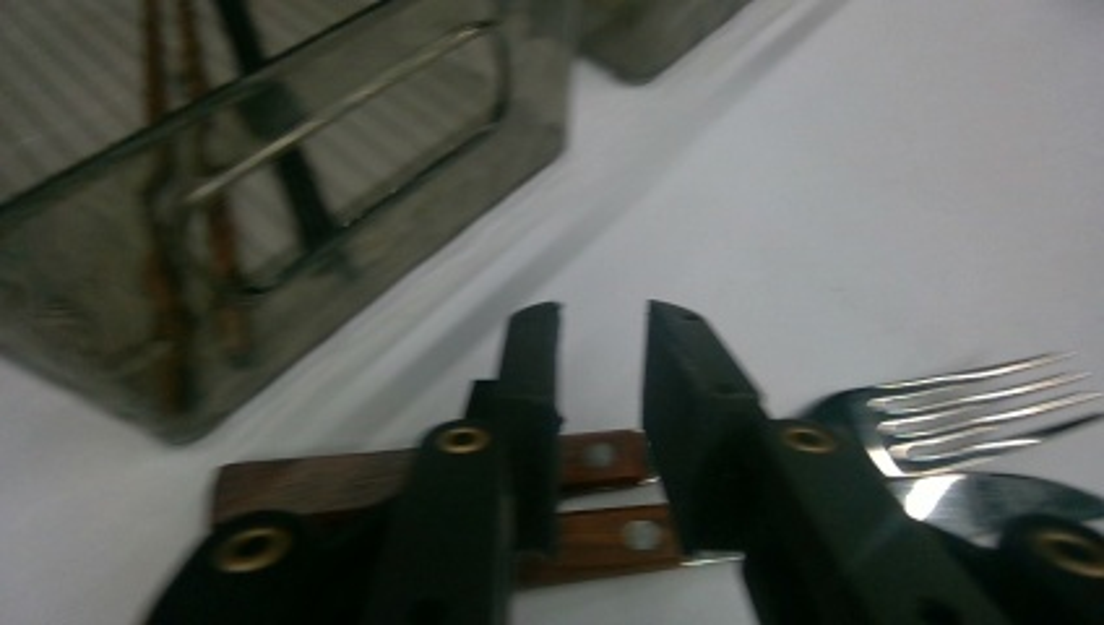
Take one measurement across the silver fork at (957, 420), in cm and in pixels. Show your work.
Real span ≈ 2.5 cm
Opposite edges: (949, 374), (966, 464)
Apparent span = sqrt((966 - 949)^2 + (464 - 374)^2) = 92 px
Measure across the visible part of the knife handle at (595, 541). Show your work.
Real span ≈ 1.3 cm
Opposite edges: (591, 512), (600, 576)
Apparent span = sqrt((600 - 591)^2 + (576 - 512)^2) = 65 px
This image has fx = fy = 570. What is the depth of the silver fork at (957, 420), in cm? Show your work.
Depth = focal length * real span / apparent span = 570 * 2.5 / 92 = 15.5 cm
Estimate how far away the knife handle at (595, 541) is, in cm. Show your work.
Depth = focal length * real span / apparent span = 570 * 1.3 / 65 = 11.4 cm
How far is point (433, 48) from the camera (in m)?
0.122
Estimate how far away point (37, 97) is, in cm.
20.5
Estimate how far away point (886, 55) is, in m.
0.226
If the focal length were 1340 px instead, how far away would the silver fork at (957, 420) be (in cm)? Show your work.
Depth = focal length * real span / apparent span = 1340 * 2.5 / 92 = 36.4 cm
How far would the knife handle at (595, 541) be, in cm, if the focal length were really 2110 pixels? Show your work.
Depth = focal length * real span / apparent span = 2110 * 1.3 / 65 = 42.2 cm
